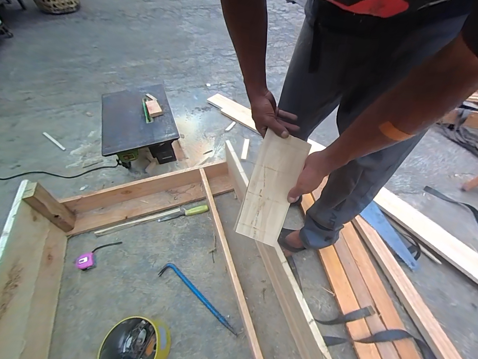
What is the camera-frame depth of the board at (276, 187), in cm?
53.0
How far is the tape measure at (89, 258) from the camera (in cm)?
82.4
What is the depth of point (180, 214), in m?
0.943
